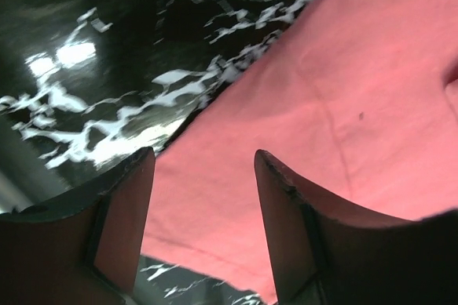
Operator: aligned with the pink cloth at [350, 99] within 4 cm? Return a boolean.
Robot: False
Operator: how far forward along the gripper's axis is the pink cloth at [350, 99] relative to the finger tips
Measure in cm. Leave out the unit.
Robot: 4.0
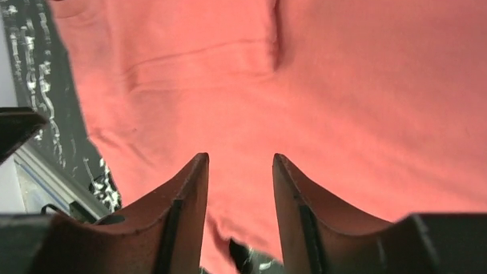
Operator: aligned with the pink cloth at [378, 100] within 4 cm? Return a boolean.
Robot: False
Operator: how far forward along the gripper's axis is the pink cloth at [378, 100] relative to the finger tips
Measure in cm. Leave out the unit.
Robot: 5.2
